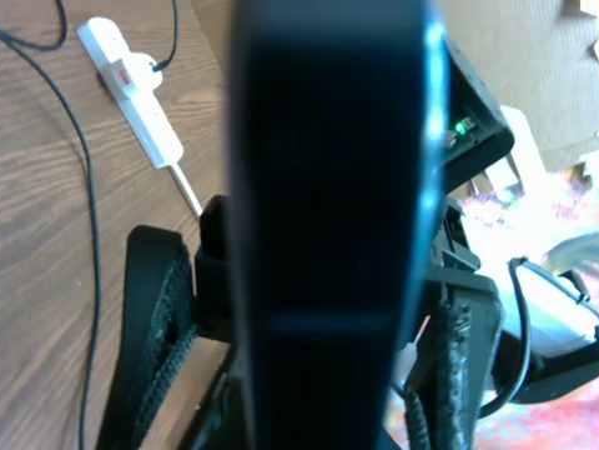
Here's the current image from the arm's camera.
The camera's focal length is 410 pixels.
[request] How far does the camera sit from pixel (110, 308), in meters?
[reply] ~0.452 m
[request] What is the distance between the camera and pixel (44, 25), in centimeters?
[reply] ~48.3 cm
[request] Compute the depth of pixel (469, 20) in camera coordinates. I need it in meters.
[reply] ~0.788 m
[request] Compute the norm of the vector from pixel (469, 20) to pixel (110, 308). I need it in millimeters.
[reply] ~810 mm
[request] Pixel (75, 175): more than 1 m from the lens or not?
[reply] No
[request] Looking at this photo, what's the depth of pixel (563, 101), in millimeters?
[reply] ~817 mm
